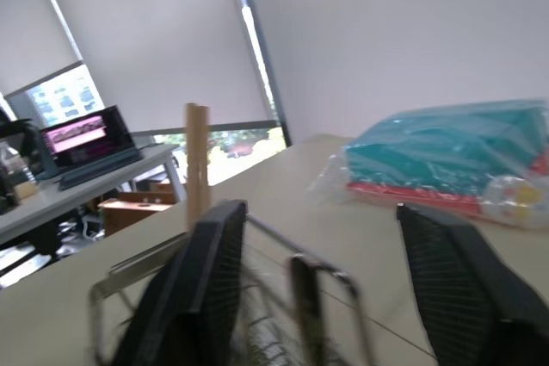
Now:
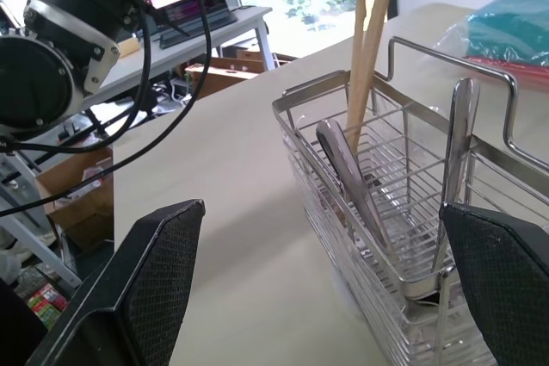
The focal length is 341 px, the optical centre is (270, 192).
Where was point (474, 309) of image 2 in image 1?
on the gripper
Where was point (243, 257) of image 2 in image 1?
out of view
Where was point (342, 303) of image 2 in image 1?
out of view
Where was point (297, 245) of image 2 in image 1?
out of view
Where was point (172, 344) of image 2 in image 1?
on the gripper
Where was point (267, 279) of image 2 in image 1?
out of view
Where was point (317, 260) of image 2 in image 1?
out of view
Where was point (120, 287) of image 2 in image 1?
on the gripper
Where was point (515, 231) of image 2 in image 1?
on the gripper
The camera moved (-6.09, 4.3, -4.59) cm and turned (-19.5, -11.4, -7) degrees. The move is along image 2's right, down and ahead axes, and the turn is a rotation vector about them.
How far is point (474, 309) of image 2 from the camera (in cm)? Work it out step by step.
Same point in image 1: it moves with the camera, so can't triangulate
Depth: about 8.3 cm
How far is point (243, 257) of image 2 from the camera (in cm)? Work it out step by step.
Same point in image 1: out of view, so can't triangulate
Depth: about 37.1 cm
